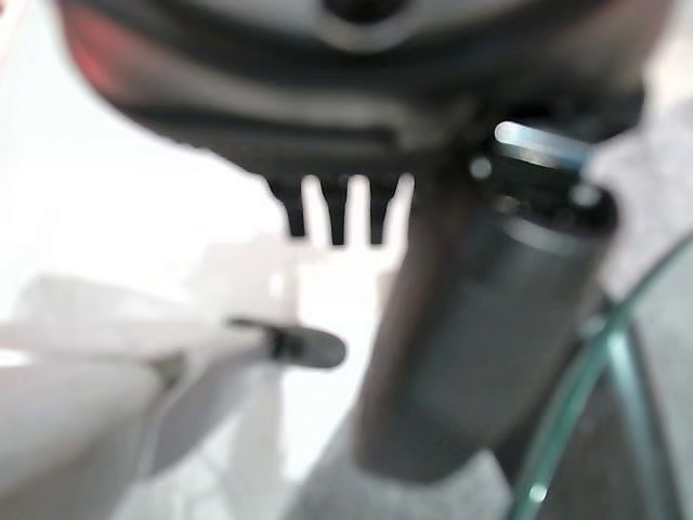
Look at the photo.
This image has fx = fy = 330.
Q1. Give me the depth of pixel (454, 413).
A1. 6 cm.

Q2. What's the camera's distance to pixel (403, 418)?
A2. 7 cm.

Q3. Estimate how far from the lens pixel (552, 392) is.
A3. 13 cm.

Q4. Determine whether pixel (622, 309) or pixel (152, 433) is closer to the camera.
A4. Pixel (622, 309).

